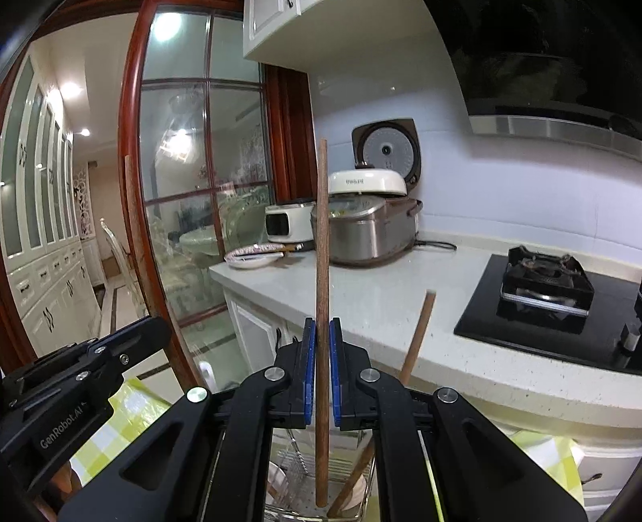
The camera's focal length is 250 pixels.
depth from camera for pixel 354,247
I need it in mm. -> 618 mm
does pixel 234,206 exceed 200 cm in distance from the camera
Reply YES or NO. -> NO
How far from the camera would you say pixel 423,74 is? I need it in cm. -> 62.5 cm
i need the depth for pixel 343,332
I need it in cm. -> 38.7 cm
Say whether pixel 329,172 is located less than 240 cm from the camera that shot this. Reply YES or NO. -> YES
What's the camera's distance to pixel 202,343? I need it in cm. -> 97.5 cm
